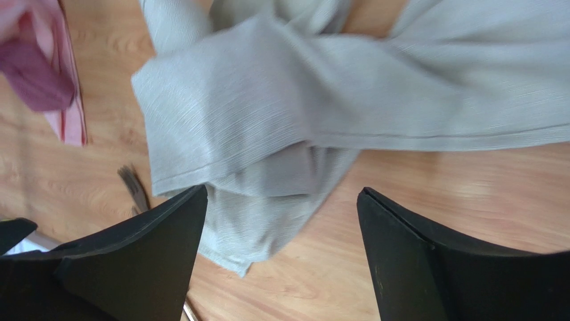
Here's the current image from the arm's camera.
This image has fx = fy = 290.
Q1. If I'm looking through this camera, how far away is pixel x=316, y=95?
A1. 21 cm

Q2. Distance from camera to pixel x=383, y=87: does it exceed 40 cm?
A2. No

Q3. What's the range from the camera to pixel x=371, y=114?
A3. 21 cm

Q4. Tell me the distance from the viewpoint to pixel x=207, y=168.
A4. 19 cm

